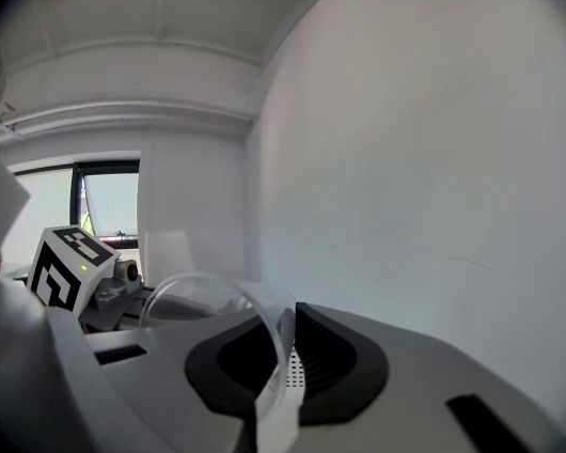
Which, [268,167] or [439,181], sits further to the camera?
[268,167]

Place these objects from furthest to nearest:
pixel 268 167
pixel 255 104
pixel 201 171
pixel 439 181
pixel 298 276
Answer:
1. pixel 201 171
2. pixel 255 104
3. pixel 268 167
4. pixel 298 276
5. pixel 439 181

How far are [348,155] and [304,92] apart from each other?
0.501 meters

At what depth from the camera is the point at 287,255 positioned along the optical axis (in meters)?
0.912

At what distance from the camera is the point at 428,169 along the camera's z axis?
0.945 ft

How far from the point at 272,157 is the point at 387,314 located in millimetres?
1044

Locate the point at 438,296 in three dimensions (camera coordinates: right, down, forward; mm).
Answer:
(370, 171, 271)

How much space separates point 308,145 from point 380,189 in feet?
1.408

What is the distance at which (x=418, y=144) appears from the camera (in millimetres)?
301

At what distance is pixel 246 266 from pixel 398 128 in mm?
1724

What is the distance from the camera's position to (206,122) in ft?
4.359

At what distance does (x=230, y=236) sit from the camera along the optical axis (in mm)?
1718

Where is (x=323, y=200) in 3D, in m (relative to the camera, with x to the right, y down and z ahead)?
(0.162, -0.107, 0.636)

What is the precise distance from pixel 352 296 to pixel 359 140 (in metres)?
0.537

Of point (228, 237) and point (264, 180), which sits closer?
point (264, 180)

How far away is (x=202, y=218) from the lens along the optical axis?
1574 mm

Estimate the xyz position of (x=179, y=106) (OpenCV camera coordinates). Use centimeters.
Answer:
(-87.3, -98.9, 104.1)

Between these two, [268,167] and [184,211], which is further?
[184,211]

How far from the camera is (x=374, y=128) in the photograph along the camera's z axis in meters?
0.405

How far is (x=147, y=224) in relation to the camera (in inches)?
51.91

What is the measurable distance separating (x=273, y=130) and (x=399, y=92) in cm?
85.3

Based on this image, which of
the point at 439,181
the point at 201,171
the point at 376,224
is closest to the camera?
the point at 439,181

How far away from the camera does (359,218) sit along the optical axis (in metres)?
0.486
